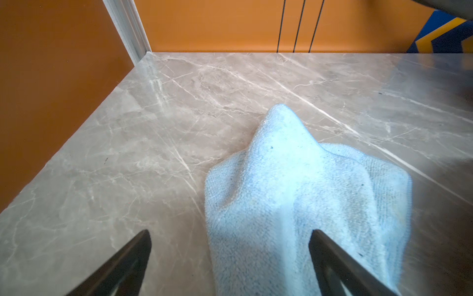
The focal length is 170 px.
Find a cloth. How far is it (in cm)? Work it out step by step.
Location: (294, 192)
Opposite edges: (204, 200), (412, 200)
Size in the image = 412 - 204 = 208 px
Real size: about 19.2 cm
Depth = focal length * real size / size in the image = 170 * 19.2 / 208 = 15.7 cm
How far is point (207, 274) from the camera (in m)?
0.133
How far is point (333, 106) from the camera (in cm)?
24.3
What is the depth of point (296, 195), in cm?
14.8
